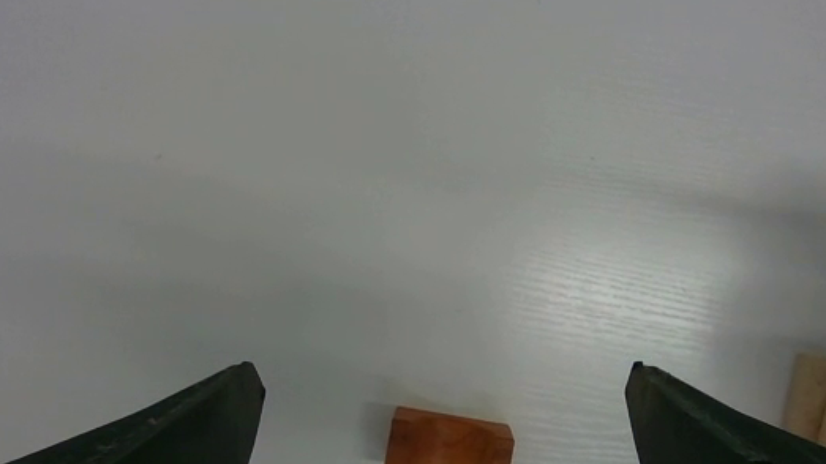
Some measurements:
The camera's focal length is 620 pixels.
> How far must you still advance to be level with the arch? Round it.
~6 centimeters
